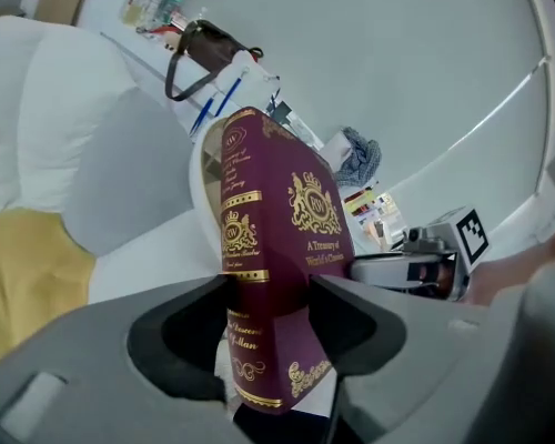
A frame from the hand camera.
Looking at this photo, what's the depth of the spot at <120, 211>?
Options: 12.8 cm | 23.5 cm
23.5 cm

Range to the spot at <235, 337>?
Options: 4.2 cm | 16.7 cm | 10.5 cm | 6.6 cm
10.5 cm

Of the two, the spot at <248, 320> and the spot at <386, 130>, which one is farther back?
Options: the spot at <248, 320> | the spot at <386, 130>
the spot at <386, 130>

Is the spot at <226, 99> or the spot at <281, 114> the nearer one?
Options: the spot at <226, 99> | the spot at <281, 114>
the spot at <226, 99>

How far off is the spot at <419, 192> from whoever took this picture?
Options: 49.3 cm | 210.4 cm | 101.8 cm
101.8 cm

